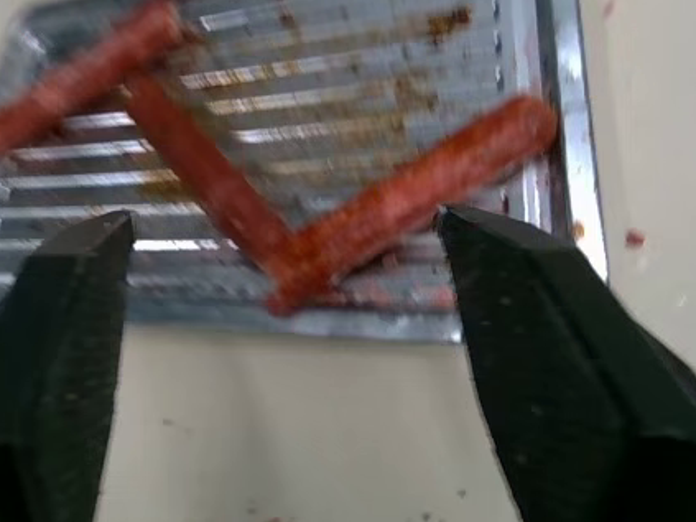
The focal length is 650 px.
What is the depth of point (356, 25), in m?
0.228
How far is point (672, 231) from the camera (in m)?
0.170
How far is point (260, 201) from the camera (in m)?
0.208
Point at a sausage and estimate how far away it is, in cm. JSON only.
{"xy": [153, 30], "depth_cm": 25.0}
